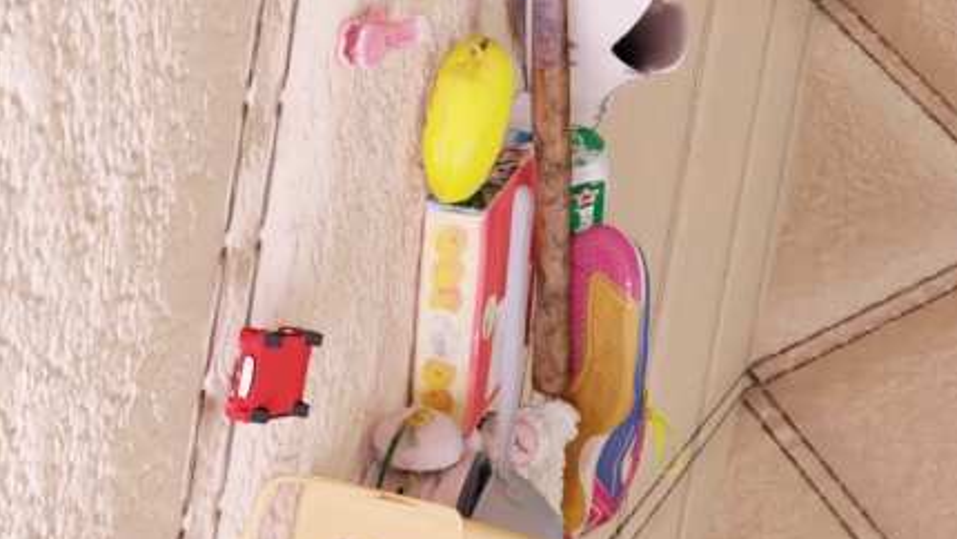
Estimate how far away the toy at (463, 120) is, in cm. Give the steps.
Edge pixels: (486, 36), (445, 203)
Actual size: about 9.3 cm
Apparent size = sqrt((486 - 445)^2 + (203 - 36)^2) = 172 px
Focal length: about 2040 px
Depth = focal length * actual size / apparent size = 2040 * 9.3 / 172 = 110.3 cm
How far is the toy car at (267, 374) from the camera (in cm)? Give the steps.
Edge pixels: (283, 326), (263, 424)
Actual size: about 4.3 cm
Apparent size = sqrt((283 - 263)^2 + (424 - 326)^2) = 100 px
Depth = focal length * actual size / apparent size = 2040 * 4.3 / 100 = 87.7 cm
